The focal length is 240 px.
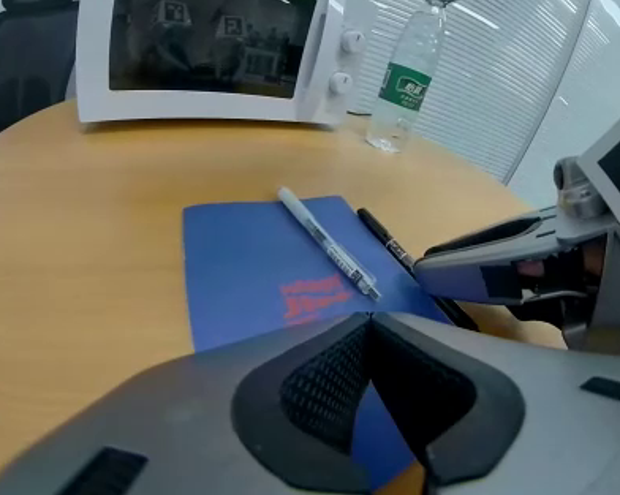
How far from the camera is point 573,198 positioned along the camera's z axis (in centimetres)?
7.1

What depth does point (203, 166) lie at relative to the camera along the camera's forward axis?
0.810ft

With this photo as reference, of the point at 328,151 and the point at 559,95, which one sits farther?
the point at 559,95

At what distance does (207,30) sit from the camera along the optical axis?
0.222 metres

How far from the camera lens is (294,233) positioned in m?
0.196

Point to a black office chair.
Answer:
(18, 30)

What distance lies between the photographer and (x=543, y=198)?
927 mm

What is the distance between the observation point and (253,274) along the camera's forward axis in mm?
162

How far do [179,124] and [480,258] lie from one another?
40.2 centimetres

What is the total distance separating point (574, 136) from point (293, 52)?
4.705 feet

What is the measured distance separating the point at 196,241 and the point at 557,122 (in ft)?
4.673

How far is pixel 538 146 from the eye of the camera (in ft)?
2.432

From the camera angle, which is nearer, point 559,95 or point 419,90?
point 419,90

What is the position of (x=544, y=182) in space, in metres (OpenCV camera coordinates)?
(1.238, -0.293, 0.860)

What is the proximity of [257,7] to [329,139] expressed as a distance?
241 mm

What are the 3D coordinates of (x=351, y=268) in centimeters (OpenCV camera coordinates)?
(2.9, 1.5, 16.9)

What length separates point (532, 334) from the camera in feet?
0.499

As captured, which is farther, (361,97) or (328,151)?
(361,97)
